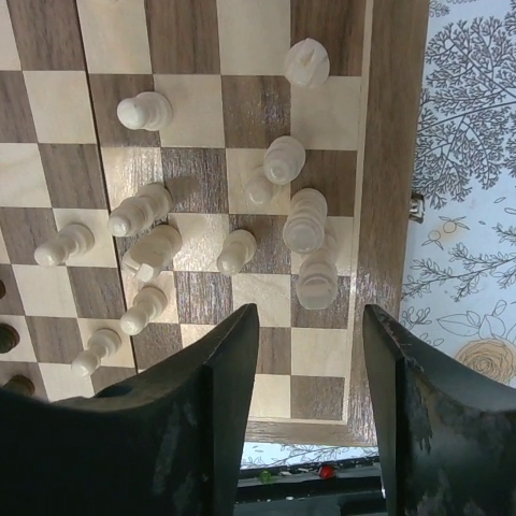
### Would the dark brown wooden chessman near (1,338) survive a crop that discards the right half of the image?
Yes

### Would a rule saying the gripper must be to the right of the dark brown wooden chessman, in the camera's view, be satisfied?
Yes

